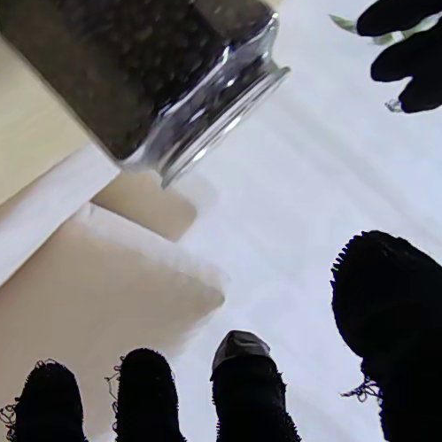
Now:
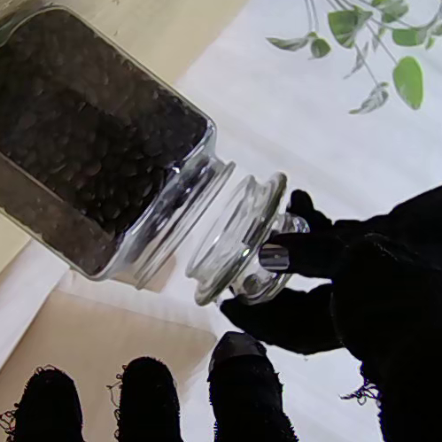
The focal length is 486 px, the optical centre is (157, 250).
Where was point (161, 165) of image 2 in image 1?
[215, 41]
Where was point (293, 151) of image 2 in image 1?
[336, 131]
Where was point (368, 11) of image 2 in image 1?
hidden
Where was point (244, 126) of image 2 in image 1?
[290, 97]
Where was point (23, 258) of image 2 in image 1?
[45, 182]
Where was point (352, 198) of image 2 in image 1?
[387, 190]
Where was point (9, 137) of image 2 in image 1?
out of view
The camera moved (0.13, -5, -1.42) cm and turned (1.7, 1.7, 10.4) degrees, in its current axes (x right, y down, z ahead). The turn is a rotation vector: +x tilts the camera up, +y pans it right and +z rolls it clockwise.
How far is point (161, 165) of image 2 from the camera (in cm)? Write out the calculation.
In image 1: (215, 41)
Lens distortion: small
Without the rotation = (215, 41) rotated by (-1.7, -1.7, -10.4) degrees = (163, 53)
Shift in y = 53 − 165 = -112 px
Pixels from centre = 53 − 250 = -197 px
Depth = (focal length × move down − pixels from centre × move ahead) ÷ shift = (486 × (-5) − (-197) × (-1.42)) ÷ (-112) = (-2430 − 279.74) ÷ (-112) = -2709.74 ÷ (-112) = 24.2 cm
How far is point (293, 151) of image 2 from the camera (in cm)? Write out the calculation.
In image 1: (336, 131)
Lens distortion: small
Without the rotation = (336, 131) rotated by (-1.7, -1.7, -10.4) degrees = (296, 119)
Shift in y = 119 − 151 = -32 px
Pixels from centre = 119 − 250 = -131 px
Depth = (focal length × move down − pixels from centre × move ahead) ÷ shift = (486 × (-5) − (-131) × (-1.42)) ÷ (-32) = (-2430 − 186.02) ÷ (-32) = -2616.02 ÷ (-32) = 81.8 cm
